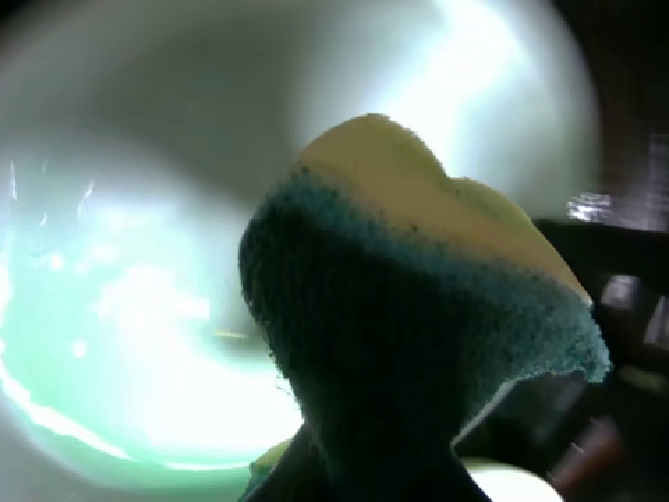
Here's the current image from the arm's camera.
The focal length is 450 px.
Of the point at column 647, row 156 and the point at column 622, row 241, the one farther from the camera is the point at column 647, row 156.
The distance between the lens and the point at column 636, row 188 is 211 mm.
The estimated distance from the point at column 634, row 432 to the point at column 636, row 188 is 136 mm.
